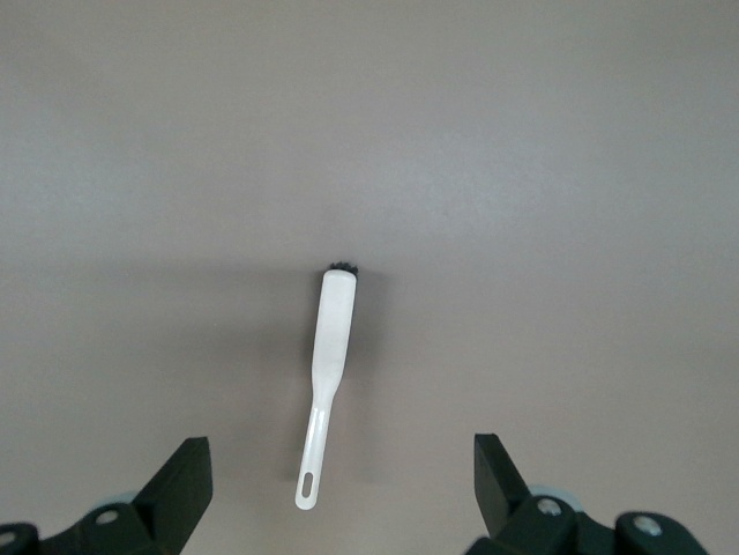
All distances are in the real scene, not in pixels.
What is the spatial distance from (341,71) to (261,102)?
0.103m

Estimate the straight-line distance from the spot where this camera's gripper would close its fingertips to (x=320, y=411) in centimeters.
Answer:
37.8

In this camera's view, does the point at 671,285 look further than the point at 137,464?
No

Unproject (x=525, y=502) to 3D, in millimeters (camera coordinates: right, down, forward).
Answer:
(37, 53, 106)

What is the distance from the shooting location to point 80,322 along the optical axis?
57.4 centimetres

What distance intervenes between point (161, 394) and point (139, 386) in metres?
0.031

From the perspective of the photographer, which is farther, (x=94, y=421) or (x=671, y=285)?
(x=94, y=421)

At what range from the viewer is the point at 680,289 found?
1.815 ft

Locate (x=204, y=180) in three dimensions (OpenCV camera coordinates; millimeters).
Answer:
(-207, -121, 550)

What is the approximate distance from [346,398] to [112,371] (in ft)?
1.013

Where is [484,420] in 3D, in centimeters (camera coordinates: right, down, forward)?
(14.5, 18.3, 57.8)

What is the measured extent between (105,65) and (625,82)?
0.624 m

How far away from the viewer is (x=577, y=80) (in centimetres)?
52.7

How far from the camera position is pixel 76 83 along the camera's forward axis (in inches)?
21.21

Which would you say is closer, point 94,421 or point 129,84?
point 129,84

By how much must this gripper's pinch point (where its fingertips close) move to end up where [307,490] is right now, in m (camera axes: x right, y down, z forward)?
(-0.064, 0.186, 0.354)

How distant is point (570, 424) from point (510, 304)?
179 millimetres

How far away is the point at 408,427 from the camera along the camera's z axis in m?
0.581

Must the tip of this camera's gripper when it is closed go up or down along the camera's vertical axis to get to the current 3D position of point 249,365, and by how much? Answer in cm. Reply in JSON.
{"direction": "down", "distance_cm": 5.2}

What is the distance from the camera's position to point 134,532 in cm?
9.8

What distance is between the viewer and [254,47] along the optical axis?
20.87 inches

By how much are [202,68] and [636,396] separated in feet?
2.226

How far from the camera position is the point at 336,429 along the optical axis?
0.584 metres

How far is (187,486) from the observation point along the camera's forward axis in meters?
0.131

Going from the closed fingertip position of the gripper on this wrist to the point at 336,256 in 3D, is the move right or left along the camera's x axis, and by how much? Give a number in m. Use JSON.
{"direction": "left", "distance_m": 0.034}
